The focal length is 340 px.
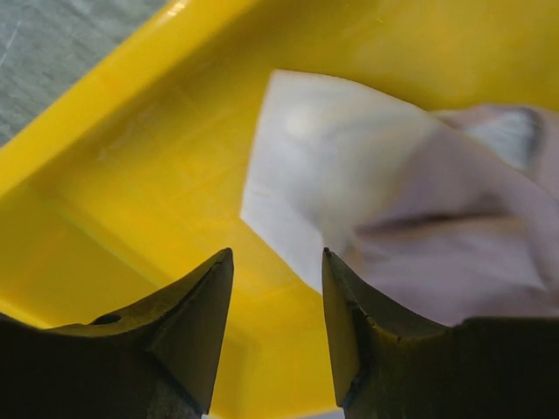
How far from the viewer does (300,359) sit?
0.27 meters

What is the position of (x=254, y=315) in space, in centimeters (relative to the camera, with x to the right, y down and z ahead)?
(-2.6, 8.9, 28.3)

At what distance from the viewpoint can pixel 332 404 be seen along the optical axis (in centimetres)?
23.4

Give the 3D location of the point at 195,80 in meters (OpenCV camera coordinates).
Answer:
(-0.041, -0.057, 0.154)

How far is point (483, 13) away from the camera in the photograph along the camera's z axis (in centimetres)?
13.3

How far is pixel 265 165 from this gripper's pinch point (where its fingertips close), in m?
0.05

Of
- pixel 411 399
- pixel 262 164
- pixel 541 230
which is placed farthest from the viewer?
pixel 262 164

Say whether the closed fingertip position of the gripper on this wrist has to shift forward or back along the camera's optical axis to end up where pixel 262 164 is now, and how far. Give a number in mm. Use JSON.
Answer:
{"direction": "forward", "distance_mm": 30}

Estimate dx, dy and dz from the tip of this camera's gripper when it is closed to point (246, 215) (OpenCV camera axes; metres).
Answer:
(-0.018, -0.014, 0.054)

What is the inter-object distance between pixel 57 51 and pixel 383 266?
185 mm

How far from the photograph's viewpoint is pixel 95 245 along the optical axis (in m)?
0.22

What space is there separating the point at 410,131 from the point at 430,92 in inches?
1.15

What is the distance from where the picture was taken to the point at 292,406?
0.815 ft

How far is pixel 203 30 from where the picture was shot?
0.374 ft

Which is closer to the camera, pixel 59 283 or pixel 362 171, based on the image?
pixel 362 171

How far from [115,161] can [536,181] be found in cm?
19.8

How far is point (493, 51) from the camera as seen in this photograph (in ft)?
0.47

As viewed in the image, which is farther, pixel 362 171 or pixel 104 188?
pixel 104 188

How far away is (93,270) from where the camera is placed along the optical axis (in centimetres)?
21.0

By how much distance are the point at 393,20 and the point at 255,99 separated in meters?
0.07

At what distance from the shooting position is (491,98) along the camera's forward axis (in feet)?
0.52

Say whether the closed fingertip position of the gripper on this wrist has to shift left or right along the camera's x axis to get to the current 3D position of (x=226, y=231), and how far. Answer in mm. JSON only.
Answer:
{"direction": "left", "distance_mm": 32}

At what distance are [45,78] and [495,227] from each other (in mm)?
214

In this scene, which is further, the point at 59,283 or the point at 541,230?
the point at 59,283

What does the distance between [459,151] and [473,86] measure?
3.8 cm

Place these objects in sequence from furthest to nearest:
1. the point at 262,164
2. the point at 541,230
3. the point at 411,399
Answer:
the point at 262,164
the point at 541,230
the point at 411,399

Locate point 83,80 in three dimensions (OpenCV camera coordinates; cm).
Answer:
(-6.0, -3.8, 10.1)
